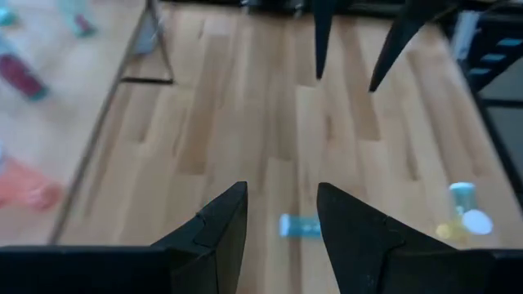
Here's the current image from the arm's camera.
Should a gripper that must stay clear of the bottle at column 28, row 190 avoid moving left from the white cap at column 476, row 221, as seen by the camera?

Yes.

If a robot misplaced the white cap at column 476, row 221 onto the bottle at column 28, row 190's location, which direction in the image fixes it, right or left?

Right.

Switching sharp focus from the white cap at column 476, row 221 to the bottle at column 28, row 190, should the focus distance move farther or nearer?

Nearer.

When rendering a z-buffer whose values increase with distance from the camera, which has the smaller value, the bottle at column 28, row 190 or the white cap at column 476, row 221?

The bottle.

